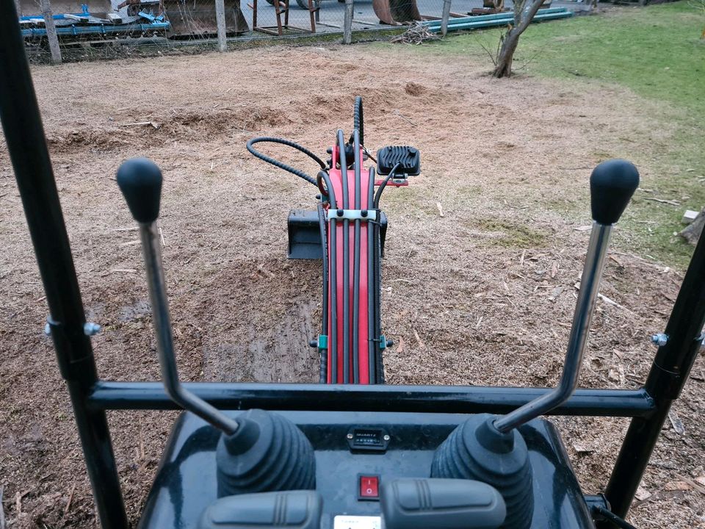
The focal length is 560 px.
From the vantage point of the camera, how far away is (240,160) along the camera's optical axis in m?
4.92

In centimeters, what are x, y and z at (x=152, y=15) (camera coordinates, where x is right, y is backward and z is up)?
(-332, -935, 413)

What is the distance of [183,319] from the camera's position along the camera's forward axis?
286 centimetres

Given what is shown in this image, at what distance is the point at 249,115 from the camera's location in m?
5.84

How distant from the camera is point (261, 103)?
20.4 ft

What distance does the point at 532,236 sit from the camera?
3.77 m

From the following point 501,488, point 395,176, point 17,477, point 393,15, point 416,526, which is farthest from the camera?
point 393,15

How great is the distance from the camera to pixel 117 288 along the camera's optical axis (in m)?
3.07

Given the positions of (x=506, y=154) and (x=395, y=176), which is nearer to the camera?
(x=395, y=176)

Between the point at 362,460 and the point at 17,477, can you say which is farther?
the point at 17,477

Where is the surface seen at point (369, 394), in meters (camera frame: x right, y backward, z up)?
(0.03, -0.99, -0.23)

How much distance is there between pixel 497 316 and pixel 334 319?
4.63 ft

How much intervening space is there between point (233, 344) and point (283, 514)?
7.00ft

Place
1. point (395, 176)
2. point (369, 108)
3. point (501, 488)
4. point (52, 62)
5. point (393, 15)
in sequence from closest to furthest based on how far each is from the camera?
point (501, 488) → point (395, 176) → point (369, 108) → point (52, 62) → point (393, 15)

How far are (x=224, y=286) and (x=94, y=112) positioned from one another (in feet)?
12.2

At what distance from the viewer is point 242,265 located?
3334 millimetres

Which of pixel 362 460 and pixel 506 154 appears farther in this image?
pixel 506 154

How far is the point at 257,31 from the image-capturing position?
413 inches

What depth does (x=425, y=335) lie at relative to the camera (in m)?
2.81

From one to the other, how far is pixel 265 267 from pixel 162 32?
757 cm

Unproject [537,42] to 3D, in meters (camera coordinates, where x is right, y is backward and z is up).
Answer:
(3.43, -10.42, 4.09)

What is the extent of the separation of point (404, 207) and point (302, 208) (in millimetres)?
745

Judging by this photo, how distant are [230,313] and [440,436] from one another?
7.00 feet
